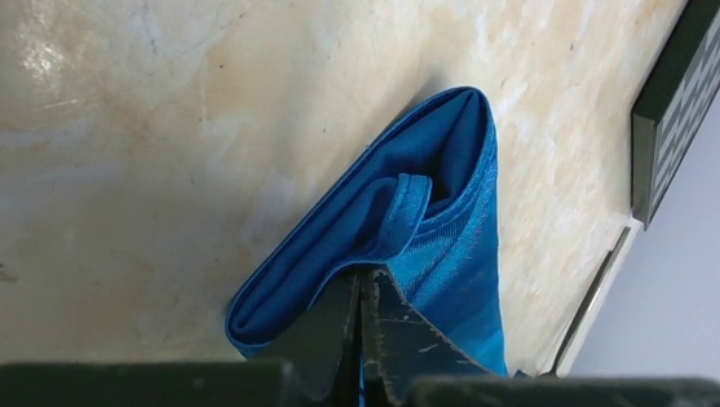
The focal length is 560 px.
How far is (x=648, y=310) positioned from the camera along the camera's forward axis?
0.84 meters

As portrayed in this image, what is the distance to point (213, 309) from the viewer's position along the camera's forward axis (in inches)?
4.78

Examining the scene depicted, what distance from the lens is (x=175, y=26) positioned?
0.279 feet

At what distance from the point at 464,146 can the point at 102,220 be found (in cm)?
9.9

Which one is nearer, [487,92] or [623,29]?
[487,92]

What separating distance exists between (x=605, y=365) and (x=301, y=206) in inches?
34.66

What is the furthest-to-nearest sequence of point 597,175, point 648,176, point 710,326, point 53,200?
point 710,326
point 648,176
point 597,175
point 53,200

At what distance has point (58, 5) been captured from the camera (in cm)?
7.1

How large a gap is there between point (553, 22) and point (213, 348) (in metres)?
0.17

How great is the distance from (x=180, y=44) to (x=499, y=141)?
0.499 feet

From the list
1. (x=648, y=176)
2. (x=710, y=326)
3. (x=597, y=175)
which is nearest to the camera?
(x=597, y=175)

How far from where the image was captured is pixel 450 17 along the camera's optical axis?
14.9 cm

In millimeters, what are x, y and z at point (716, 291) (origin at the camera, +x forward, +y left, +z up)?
(791, -509, -125)

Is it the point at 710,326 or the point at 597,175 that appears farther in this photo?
the point at 710,326

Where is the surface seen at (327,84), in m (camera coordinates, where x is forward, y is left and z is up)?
(0.120, 0.007, 0.026)

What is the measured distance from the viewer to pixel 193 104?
0.308 ft

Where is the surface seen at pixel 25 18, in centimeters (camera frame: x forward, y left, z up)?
(6.8, 4.2, 2.3)

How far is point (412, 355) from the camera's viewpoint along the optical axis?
82 millimetres

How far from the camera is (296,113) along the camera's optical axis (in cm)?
11.6

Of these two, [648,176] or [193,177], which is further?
[648,176]

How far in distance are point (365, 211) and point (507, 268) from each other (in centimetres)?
18.5

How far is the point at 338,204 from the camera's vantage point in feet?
0.45

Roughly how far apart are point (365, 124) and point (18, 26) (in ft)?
0.27
